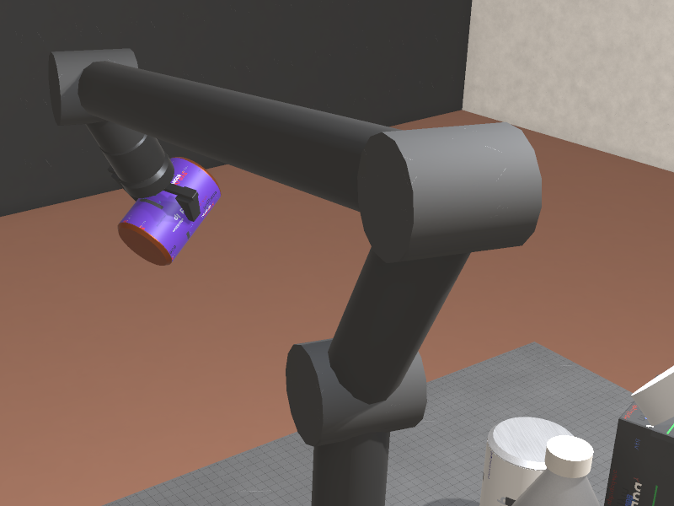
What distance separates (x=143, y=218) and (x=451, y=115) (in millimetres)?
4305

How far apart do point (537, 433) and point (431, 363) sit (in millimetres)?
2135

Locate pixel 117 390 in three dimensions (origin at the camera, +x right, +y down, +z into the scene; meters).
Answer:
(-0.571, 0.356, 2.779)

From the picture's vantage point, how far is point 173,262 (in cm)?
354.7

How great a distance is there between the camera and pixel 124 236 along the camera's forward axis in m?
1.219

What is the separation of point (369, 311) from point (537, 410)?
0.501 meters

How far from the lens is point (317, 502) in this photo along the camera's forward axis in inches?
30.99

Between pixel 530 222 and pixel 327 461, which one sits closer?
pixel 530 222

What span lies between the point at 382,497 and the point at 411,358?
14.0 cm

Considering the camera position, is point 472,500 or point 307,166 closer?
point 307,166

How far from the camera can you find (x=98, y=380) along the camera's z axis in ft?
9.247

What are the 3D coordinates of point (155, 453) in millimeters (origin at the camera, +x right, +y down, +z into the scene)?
(-429, 472, 2521)

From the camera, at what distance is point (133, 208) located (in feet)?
3.960

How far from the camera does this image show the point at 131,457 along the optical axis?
250.1 cm

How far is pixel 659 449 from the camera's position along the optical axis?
2.318 feet

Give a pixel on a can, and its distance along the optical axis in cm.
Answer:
(165, 218), 119.5 cm

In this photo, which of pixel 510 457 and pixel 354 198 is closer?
pixel 354 198

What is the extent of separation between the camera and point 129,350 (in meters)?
2.979
